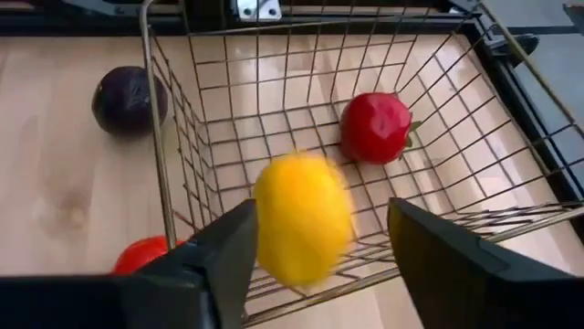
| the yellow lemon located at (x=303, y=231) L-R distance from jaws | 0.6 centimetres left. |
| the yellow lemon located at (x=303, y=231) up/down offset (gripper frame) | 1.3 centimetres down. |
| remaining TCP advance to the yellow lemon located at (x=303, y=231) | 0.9 centimetres. |
